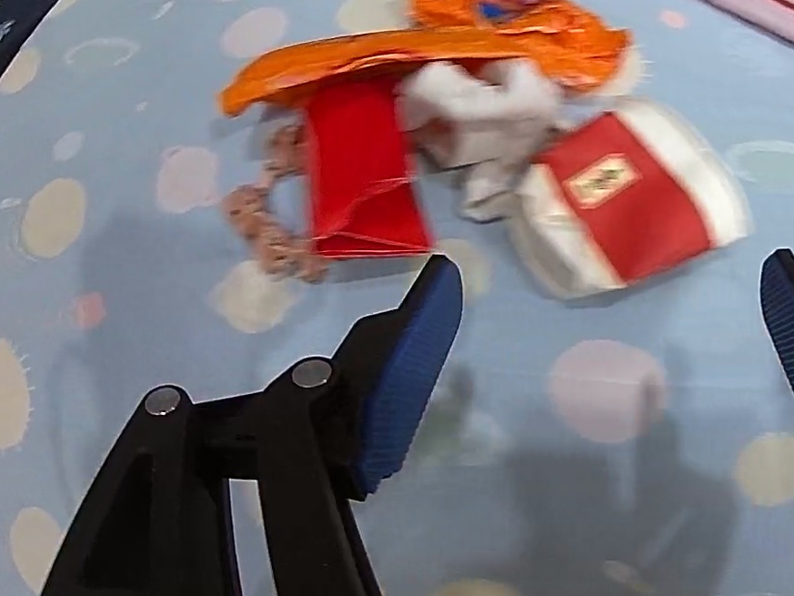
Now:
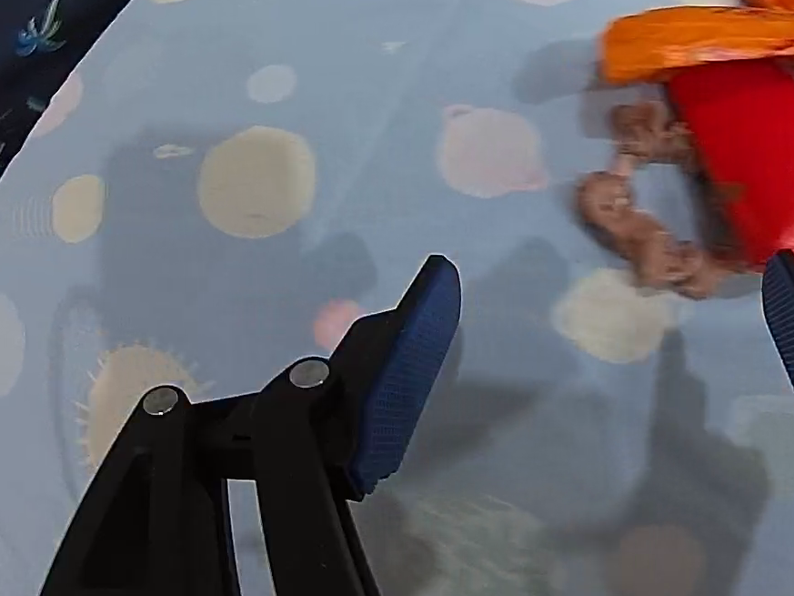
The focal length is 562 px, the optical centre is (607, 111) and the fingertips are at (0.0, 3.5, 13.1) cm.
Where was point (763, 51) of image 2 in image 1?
[325, 72]
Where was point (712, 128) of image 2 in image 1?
[318, 140]
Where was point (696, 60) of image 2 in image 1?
[272, 89]
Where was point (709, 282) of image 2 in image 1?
[312, 267]
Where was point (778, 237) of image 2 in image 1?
[326, 225]
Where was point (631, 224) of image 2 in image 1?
[248, 222]
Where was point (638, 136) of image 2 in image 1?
[279, 154]
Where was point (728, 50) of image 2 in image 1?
[298, 76]
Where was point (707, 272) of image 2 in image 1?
[307, 258]
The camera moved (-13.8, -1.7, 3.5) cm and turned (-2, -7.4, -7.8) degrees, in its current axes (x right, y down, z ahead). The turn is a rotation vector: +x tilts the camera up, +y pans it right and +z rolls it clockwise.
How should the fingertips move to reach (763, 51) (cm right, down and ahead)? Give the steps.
Match in image 1: (325, 72)
Lens distortion: too large to triangulate
Estimated depth ≈ 18.7 cm
Right of the camera ≈ 5.4 cm
Down from the camera ≈ -2.1 cm
From the fingertips = (right, down, depth) − fingertips = (5.4, -2.1, 18.7) − (0.0, 3.5, 13.1) = (5.4, -5.6, 5.6) cm
Between the fingers? no
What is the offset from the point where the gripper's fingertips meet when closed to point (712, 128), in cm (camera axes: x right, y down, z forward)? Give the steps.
Match in image 1: (318, 140)
Lens distortion: too large to triangulate
Estimated depth ≈ 20.1 cm
Right of the camera = (x − centre x) × depth ÷ focal length = (712 − 607) × 20.1 ÷ 562 = 3.8 cm
Down from the camera = (y − centre y) × depth ÷ focal length = (128 − 111) × 20.1 ÷ 562 = 0.6 cm
From the fingertips = (right, down, depth) − fingertips = (3.8, 0.6, 20.1) − (0.0, 3.5, 13.1) = (3.8, -2.9, 7.0) cm
Between the fingers? no
